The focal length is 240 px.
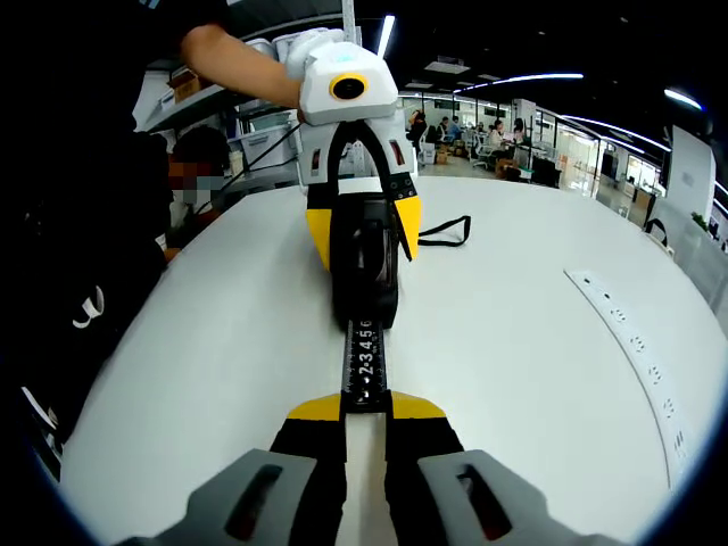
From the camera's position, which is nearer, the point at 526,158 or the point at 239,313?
the point at 239,313

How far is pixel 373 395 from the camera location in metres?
0.12

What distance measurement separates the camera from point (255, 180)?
40.31 inches

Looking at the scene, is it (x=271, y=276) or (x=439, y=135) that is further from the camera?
(x=439, y=135)

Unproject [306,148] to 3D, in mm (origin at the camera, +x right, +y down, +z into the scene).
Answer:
(-52, -111, 177)

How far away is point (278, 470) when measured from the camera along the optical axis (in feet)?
0.16

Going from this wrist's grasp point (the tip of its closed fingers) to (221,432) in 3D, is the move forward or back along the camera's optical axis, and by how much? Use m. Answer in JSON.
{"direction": "back", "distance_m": 0.019}

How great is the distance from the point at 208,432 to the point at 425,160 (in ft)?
15.49

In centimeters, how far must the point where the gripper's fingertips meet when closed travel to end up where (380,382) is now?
0.6

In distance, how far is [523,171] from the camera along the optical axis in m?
3.25

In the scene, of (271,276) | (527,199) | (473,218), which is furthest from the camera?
(527,199)

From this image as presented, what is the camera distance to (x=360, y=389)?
0.395 feet

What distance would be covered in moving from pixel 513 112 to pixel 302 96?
6604mm

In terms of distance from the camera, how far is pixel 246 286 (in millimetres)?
229

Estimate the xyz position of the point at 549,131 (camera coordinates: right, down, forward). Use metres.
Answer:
(4.242, -3.469, 3.566)

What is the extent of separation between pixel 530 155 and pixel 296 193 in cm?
493.6

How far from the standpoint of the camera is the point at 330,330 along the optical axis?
0.18m

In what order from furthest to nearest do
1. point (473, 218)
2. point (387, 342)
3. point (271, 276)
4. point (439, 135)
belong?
point (439, 135) → point (473, 218) → point (271, 276) → point (387, 342)

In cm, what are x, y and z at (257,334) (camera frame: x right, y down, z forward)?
(-8.8, 4.4, 17.4)

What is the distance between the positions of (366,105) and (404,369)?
19.0cm

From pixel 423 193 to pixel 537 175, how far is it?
15.195 feet

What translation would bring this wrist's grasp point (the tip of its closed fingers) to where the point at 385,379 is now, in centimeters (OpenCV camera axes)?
(0.5, -0.6, 0.1)

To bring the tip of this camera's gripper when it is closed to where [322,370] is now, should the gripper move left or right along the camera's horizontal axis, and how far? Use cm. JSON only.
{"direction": "left", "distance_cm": 3.4}

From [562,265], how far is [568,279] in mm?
29

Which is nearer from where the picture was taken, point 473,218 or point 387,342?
point 387,342

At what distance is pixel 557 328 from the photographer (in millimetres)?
154

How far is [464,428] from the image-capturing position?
10.9cm
